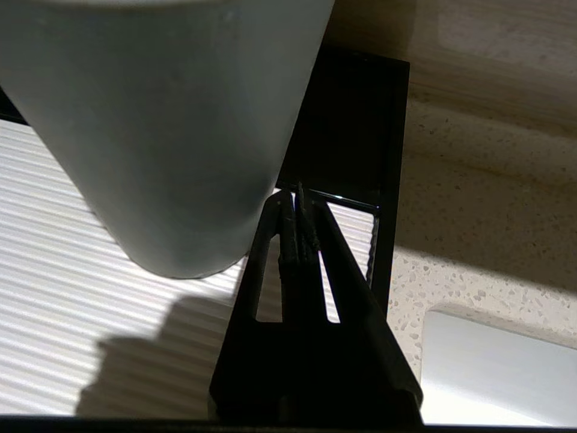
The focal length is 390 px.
- Which one is farther, camera-wise: the spot at pixel [6, 280] or the spot at pixel [424, 257]?
- the spot at pixel [424, 257]
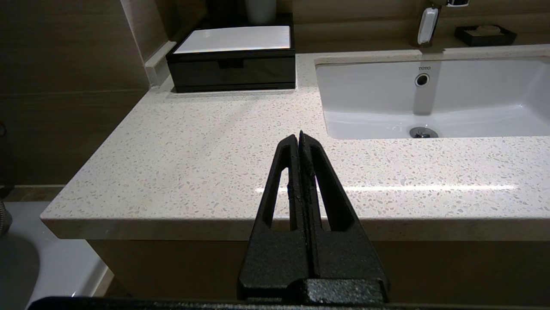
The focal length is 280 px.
- Which one is farther, camera-wise: the spot at pixel [113, 280] or the spot at pixel [380, 205]?
- the spot at pixel [113, 280]
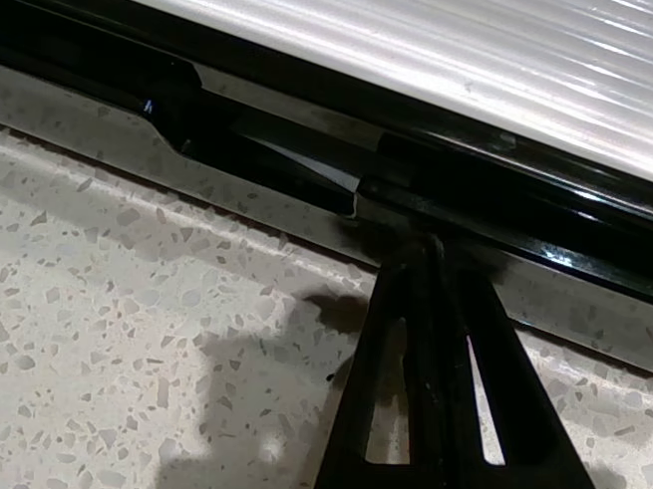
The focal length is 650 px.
- Which one is farther, camera-wise: the spot at pixel [353, 85] or the spot at pixel [43, 216]?
- the spot at pixel [43, 216]
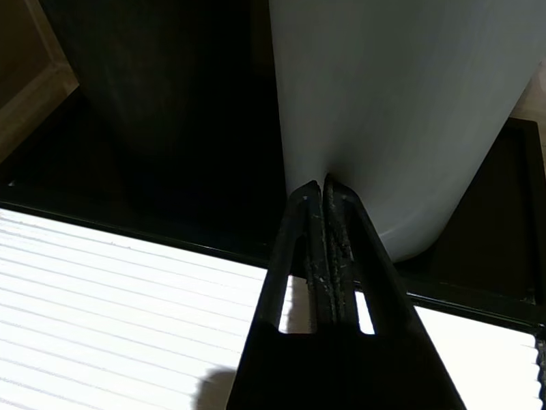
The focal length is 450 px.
- Which one is farther, camera-wise: the spot at pixel [153, 121] or the spot at pixel [158, 2]?
- the spot at pixel [153, 121]
